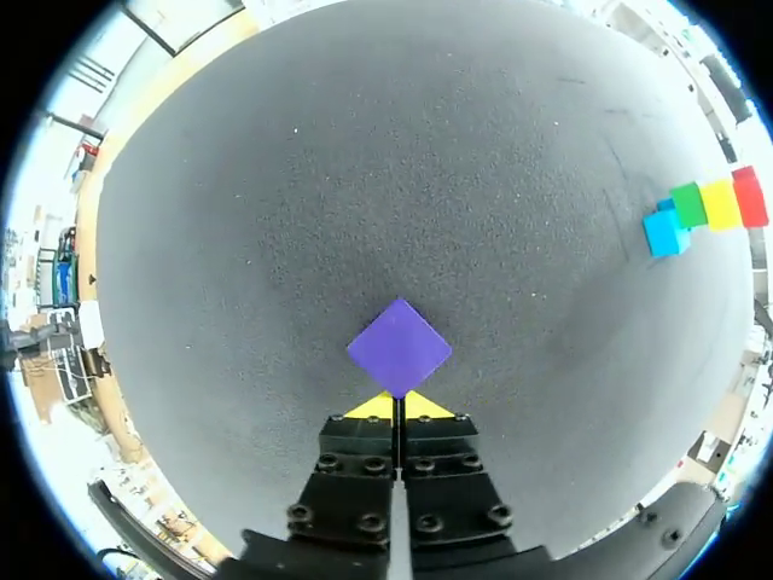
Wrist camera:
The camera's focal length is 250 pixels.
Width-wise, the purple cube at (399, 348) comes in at 3.1 centimetres.
